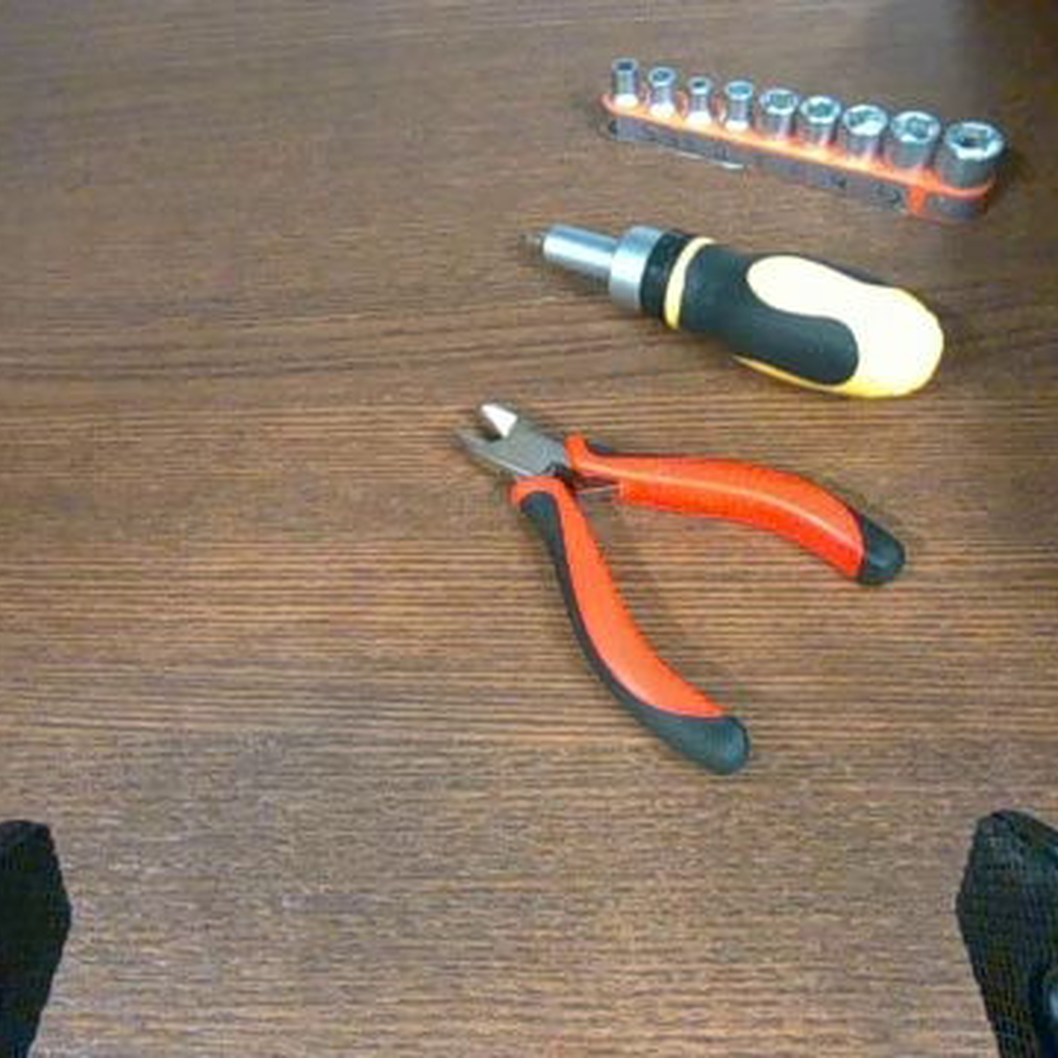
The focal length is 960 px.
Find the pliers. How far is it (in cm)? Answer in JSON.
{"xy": [747, 495], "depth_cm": 22.1}
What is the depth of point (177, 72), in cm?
36.5
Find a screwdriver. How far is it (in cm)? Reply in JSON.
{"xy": [821, 327], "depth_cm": 22.6}
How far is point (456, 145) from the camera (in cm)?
32.0
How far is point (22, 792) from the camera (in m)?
0.216
